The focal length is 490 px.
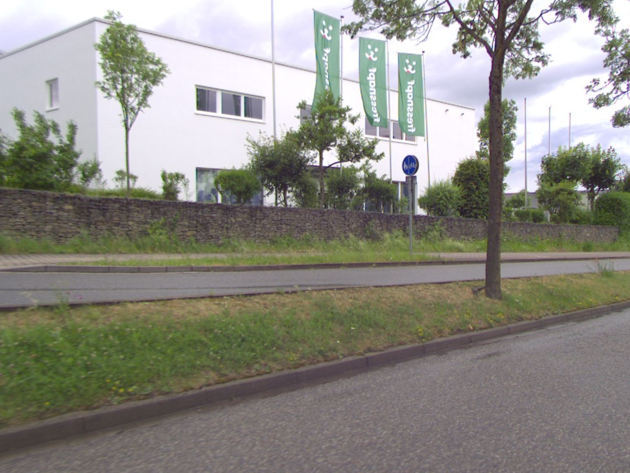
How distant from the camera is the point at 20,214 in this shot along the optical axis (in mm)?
12736

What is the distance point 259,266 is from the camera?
36.0 ft

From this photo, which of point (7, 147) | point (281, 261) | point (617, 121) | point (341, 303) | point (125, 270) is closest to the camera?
point (341, 303)

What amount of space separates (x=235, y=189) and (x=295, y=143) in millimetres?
4193

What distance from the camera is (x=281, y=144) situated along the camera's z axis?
57.4 ft

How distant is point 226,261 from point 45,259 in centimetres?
343

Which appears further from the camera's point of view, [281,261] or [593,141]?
[593,141]

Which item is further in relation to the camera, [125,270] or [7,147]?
[7,147]

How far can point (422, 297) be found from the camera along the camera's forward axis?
7.75 m

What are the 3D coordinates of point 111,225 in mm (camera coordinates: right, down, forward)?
(-5501, -287, 13826)

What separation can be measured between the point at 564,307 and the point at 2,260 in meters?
10.6

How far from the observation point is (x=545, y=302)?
29.2 feet

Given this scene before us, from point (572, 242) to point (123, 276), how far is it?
2502cm

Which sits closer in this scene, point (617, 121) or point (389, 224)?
point (617, 121)

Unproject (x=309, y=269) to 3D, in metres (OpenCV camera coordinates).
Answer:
(-0.11, 0.71, 11.13)

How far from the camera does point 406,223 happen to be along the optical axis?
20342mm

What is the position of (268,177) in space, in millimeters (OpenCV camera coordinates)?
(-1656, -2083, 18153)

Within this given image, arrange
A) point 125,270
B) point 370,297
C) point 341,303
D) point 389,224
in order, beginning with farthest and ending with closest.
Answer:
point 389,224 > point 125,270 > point 370,297 > point 341,303

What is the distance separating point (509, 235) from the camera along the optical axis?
24.4 metres

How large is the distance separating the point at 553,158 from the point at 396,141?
418 inches

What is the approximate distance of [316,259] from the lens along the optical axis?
12272 millimetres

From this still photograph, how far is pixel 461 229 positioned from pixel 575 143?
15.5m

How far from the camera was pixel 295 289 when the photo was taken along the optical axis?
23.1ft
